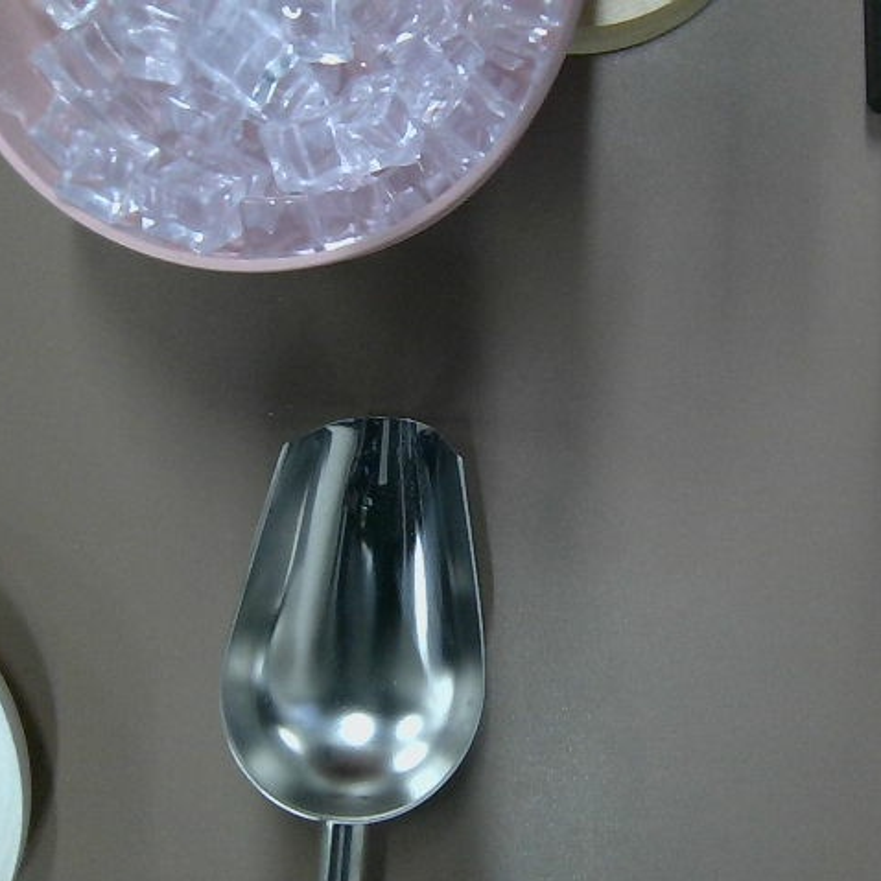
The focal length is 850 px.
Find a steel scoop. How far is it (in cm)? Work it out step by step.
Location: (356, 658)
Endpoints: (227, 651), (481, 651)
Span in the image = 481 − 227 = 254 px
True span ≈ 9.4 cm
Depth = focal length × true span ÷ span in the image = 850 × 9.4 ÷ 254 = 31.5 cm
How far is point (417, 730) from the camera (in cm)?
31.4
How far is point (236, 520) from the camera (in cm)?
35.0
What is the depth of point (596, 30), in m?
0.323
